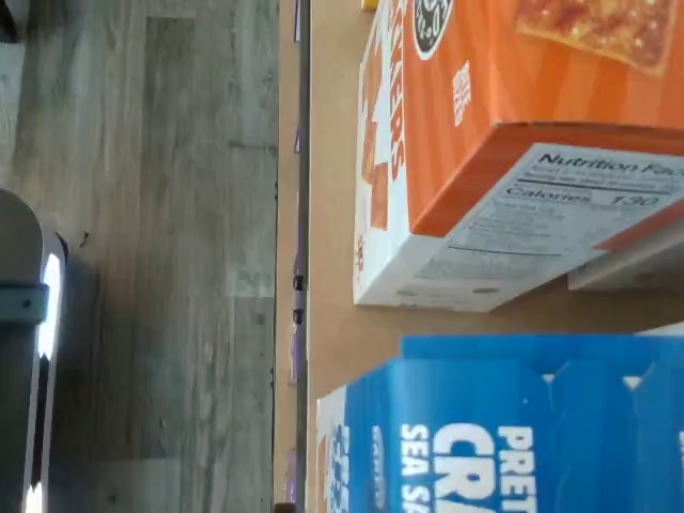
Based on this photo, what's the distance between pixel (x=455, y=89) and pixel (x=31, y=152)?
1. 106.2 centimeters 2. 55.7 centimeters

1.

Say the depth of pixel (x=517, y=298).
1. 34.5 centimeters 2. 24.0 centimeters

1.

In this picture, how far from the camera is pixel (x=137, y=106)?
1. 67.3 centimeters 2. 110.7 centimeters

2.

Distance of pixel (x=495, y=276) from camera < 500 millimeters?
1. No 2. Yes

2.

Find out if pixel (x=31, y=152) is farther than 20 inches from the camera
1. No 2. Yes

2.

